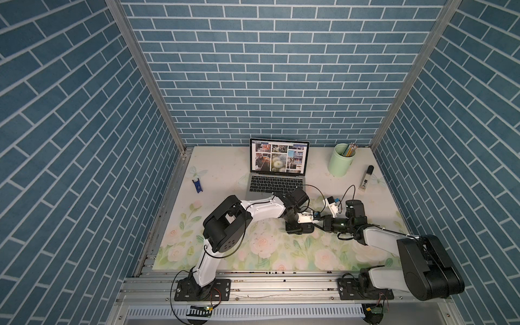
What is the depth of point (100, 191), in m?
0.651
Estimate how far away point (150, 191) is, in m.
0.941
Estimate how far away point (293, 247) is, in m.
0.859
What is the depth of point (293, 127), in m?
1.140
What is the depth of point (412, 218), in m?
0.937
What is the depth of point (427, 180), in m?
0.839
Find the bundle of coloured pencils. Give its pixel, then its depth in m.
(350, 150), 1.006 m
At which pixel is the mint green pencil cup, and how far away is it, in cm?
(338, 167), 107.2 cm
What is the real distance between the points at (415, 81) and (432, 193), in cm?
50.8
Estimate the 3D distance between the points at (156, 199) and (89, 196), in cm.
38.7
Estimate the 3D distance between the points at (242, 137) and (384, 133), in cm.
83.4
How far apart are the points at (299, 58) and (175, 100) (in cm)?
63.8
